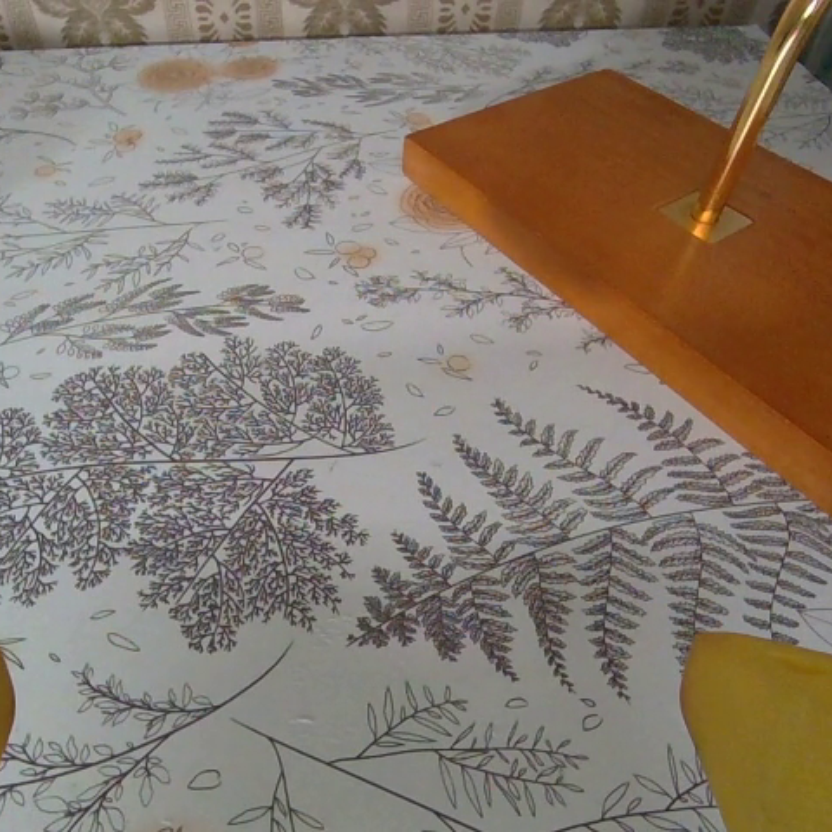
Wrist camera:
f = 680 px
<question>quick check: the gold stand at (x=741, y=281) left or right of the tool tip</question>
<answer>It's right for the gold stand at (x=741, y=281).</answer>
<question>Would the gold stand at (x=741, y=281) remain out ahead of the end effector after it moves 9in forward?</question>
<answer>Nope</answer>
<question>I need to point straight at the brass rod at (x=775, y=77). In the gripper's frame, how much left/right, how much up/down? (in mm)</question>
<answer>Move 133mm to the right and 79mm up.</answer>
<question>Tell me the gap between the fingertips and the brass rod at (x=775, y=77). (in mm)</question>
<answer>Estimated at 222mm.</answer>
